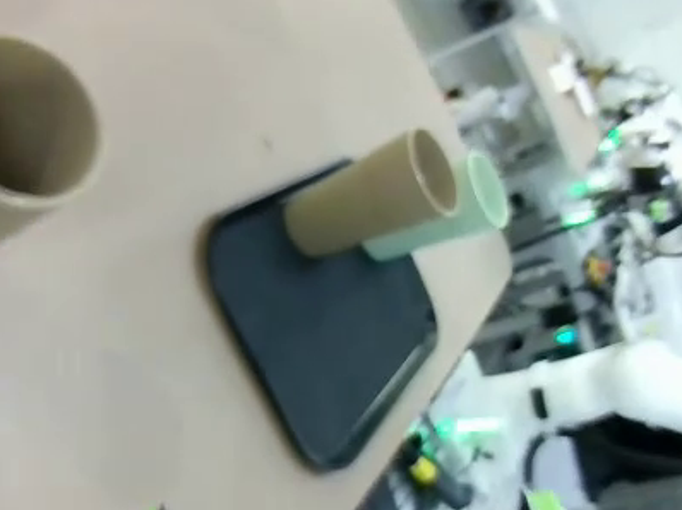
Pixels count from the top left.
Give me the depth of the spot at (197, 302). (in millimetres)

From where the picture was taken, the spot at (197, 302) is about 498 millimetres away.

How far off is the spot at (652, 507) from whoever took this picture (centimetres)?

Measured from the camera, the spot at (652, 507) is 351.5 centimetres away.

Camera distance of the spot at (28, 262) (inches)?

The depth of the spot at (28, 262) is 15.1 inches.

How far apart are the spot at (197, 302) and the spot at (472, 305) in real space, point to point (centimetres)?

Straight-line distance, the spot at (197, 302) to the spot at (472, 305): 54.3 centimetres.

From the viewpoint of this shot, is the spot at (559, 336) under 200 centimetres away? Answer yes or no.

no

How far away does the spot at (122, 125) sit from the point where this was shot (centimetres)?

The distance from the camera to the spot at (122, 125) is 49.2 centimetres.

